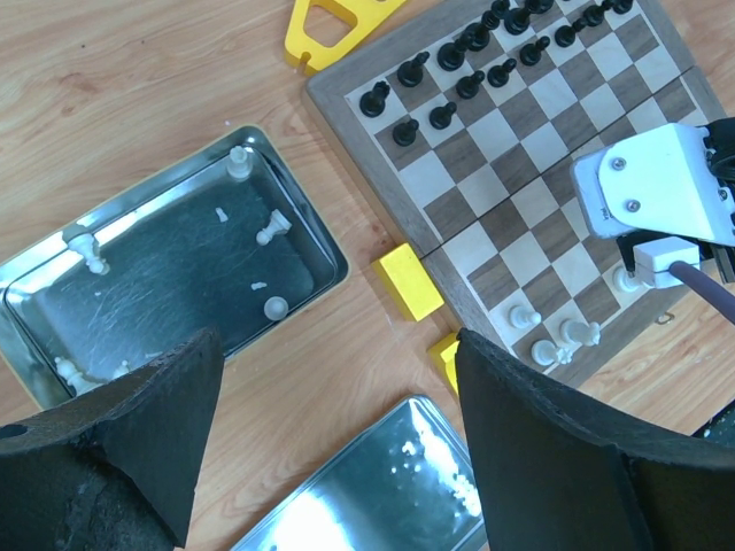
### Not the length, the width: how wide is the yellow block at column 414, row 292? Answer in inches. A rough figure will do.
1 inch

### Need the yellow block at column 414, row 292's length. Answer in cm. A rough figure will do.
5 centimetres

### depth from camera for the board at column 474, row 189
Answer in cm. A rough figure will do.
35 centimetres

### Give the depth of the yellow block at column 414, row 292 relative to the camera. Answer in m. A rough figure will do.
0.34 metres

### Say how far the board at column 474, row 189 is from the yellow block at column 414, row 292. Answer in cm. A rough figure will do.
9 centimetres

